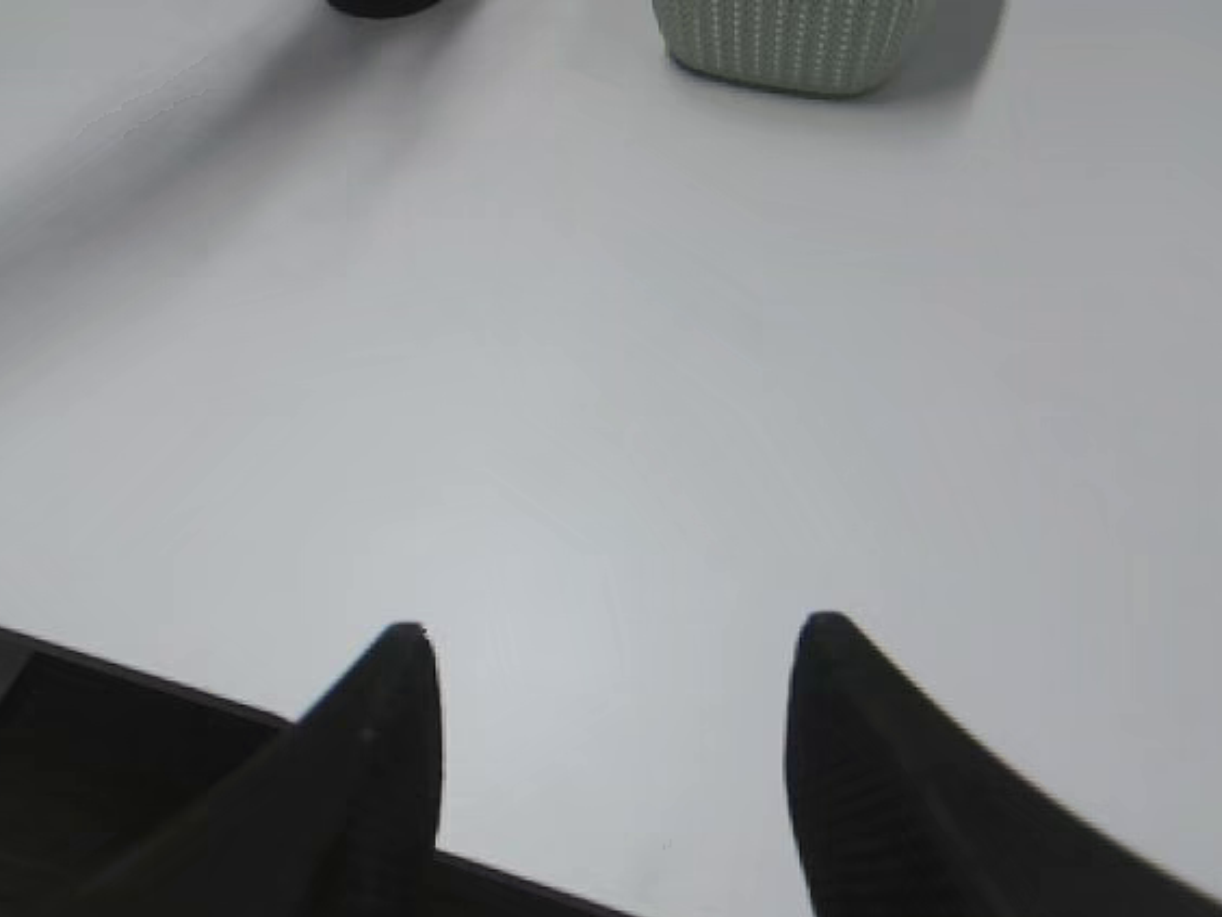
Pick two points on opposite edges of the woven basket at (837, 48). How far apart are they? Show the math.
Physical size: about 11.4 cm
Edges: (668, 47), (906, 47)
Size in the image = 906 - 668 = 238 px
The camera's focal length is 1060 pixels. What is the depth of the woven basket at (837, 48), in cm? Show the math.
Distance from the camera = focal length * physical size / size in the image = 1060 * 11.4 / 238 = 50.8 cm
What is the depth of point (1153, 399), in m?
0.415
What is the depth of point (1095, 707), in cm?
34.6
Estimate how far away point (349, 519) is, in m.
0.396
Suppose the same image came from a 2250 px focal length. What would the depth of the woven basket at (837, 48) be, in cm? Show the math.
Distance from the camera = focal length * physical size / size in the image = 2250 * 11.4 / 238 = 107.8 cm
